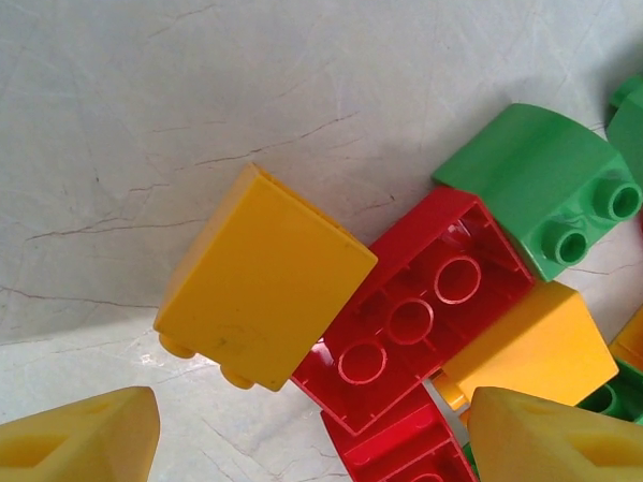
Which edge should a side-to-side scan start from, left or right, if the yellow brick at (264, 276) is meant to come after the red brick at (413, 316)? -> Right.
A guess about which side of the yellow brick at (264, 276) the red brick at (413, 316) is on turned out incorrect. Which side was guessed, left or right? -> Left.
